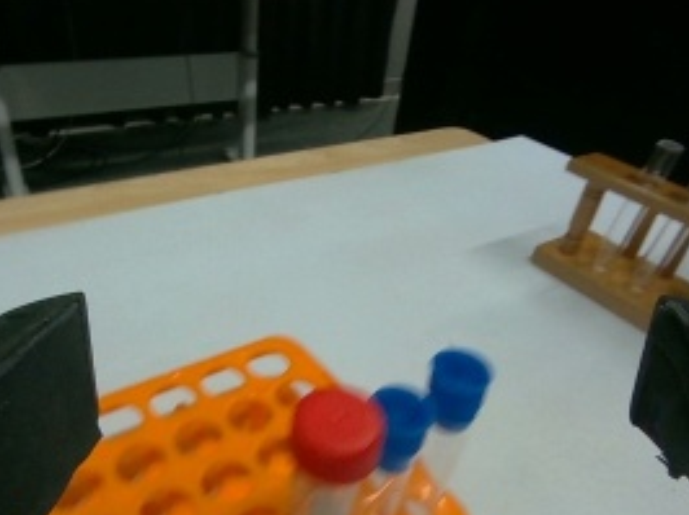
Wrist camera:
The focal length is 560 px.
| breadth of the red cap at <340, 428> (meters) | 0.019 |
